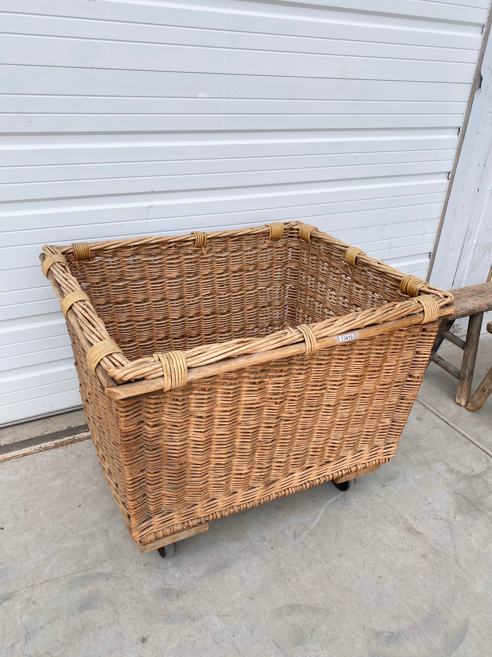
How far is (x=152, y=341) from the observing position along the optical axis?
1.94 metres

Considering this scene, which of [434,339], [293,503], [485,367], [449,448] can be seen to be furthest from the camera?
[485,367]

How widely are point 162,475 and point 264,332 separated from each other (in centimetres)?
116

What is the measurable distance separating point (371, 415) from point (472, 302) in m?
1.04

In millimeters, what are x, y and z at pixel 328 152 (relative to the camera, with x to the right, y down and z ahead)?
(406, -861, 2156)

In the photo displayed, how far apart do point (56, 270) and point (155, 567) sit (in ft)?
3.30

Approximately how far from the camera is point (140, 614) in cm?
129

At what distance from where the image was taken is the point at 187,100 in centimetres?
175

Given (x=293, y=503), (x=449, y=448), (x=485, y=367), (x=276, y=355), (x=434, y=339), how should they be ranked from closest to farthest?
(x=276, y=355) → (x=434, y=339) → (x=293, y=503) → (x=449, y=448) → (x=485, y=367)

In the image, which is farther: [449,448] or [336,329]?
[449,448]

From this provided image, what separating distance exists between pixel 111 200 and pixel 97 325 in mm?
900

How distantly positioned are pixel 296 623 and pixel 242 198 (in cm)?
166

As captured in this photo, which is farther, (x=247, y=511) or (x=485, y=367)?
(x=485, y=367)

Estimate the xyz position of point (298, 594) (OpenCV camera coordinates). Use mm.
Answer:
(161, 815, 1351)

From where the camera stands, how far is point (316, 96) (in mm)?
1993

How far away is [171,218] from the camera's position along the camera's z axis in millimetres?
1938

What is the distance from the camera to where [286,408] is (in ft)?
4.18

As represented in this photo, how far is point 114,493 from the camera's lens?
1349mm

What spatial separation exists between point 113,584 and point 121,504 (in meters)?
0.29

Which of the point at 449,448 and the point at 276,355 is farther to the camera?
the point at 449,448

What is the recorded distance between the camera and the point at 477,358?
2693 millimetres

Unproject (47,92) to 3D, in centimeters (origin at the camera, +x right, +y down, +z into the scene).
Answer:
(-70, -83, 155)

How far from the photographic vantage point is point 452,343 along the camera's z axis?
2660mm
